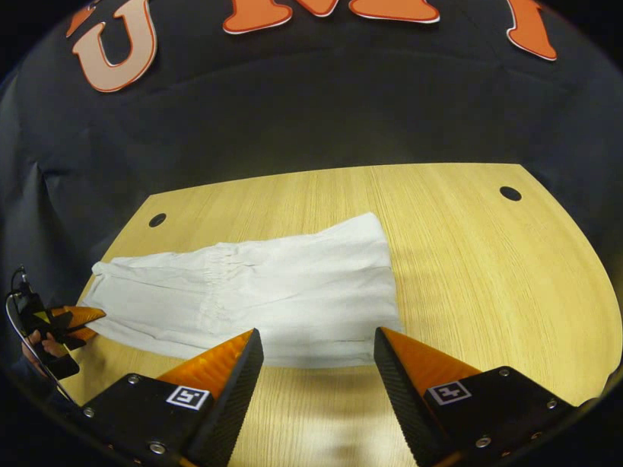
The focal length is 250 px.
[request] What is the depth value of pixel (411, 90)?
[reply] 14.3 in
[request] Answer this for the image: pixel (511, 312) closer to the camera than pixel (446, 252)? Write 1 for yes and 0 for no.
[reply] 1
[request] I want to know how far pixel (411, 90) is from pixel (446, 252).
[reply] 13.7 in
